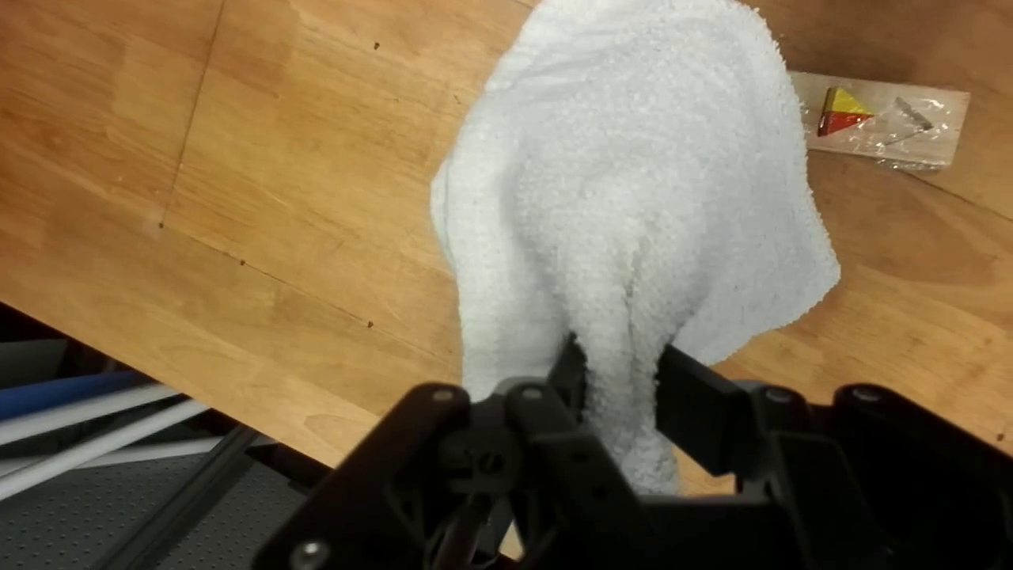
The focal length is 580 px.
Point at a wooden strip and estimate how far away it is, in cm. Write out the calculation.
Pixel: (912, 129)
Endpoints: (870, 156), (880, 81)
Apparent size = √((880 − 870)² + (156 − 81)²) = 76 px
True size ≈ 5.4 cm
Depth = focal length × true size ÷ apparent size = 580 × 5.4 ÷ 76 = 41.2 cm
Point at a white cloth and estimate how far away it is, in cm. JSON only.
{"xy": [631, 232], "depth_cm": 14.6}
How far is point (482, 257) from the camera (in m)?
0.16
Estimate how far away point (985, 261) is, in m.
0.45
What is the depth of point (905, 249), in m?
0.46
